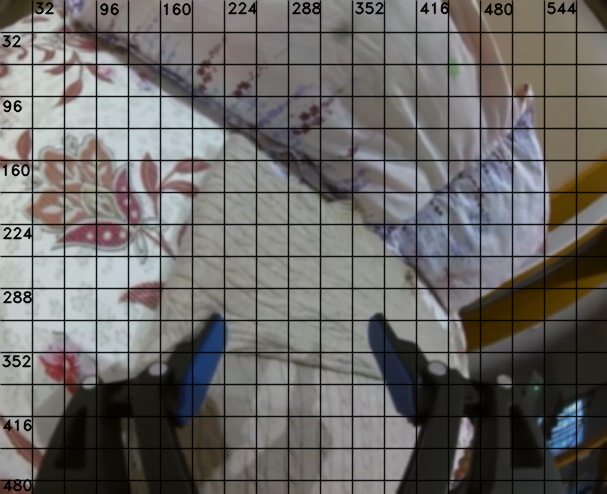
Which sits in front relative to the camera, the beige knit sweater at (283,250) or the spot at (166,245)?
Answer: The spot at (166,245).
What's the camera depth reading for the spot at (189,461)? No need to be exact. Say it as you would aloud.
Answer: Seventy-one millimetres.
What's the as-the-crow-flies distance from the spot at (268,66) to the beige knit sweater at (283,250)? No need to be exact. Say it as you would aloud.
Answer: One hundred forty-nine millimetres.
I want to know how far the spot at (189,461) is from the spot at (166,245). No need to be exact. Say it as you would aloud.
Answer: One hundred ten millimetres.
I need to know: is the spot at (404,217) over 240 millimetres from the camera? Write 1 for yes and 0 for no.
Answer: 1
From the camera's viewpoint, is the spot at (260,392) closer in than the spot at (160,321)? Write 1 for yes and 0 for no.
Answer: 0
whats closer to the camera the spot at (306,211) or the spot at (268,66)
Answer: The spot at (268,66).
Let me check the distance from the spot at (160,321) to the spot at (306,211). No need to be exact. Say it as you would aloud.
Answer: One hundred sixty-four millimetres.
